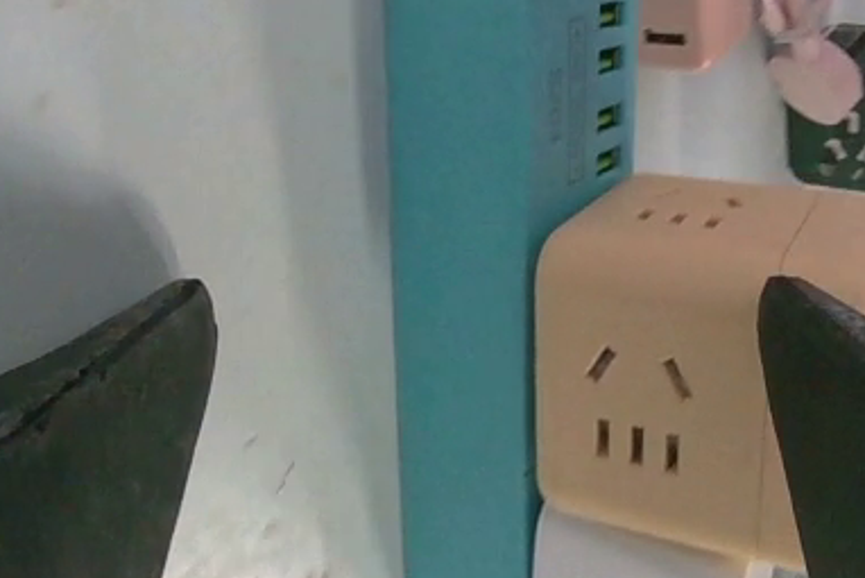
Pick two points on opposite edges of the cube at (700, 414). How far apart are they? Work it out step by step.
True size ≈ 7.0 cm
Endpoints: (683, 545), (733, 182)
Apparent size = √((733 - 683)² + (545 - 182)²) = 366 px
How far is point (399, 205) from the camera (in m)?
0.19
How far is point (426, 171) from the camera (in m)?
0.19
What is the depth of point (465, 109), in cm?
18.1
